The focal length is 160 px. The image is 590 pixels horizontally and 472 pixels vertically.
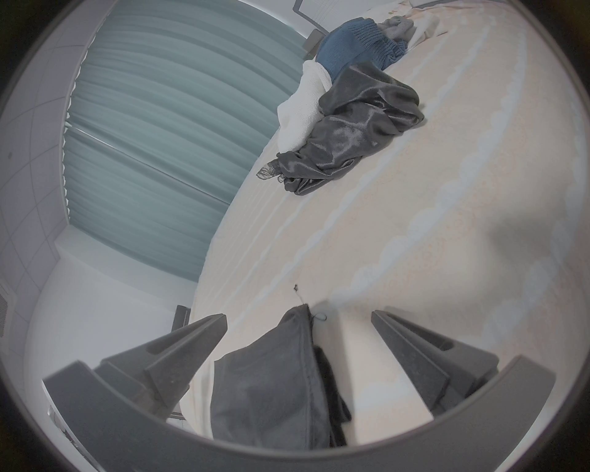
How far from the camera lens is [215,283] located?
0.548m

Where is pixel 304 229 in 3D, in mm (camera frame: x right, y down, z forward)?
(13, -9, 207)

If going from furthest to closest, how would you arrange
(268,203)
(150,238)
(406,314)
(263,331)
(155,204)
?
(150,238)
(155,204)
(268,203)
(263,331)
(406,314)

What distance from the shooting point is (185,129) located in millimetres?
1069

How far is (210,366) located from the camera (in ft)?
1.021

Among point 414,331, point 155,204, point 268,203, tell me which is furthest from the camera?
point 155,204

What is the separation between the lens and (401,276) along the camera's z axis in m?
0.092

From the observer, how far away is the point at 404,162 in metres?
0.117

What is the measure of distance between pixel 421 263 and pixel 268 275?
0.199 meters

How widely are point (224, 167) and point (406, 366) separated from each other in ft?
5.498

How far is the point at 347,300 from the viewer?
119mm

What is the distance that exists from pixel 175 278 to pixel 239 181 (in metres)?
1.912

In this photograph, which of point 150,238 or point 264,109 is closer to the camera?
point 264,109

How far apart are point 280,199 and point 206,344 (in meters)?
0.290

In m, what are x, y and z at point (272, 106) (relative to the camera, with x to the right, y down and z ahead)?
(-0.187, -1.098, 1.116)

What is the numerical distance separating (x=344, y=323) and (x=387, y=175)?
0.133m

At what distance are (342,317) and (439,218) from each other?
10.1 centimetres

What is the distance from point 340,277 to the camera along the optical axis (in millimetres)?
133

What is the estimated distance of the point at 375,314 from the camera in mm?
86

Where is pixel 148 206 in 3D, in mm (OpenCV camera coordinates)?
(-1660, -341, 1400)

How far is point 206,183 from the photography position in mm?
1436

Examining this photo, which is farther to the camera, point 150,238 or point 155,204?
point 150,238

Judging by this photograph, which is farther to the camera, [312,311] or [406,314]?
[312,311]
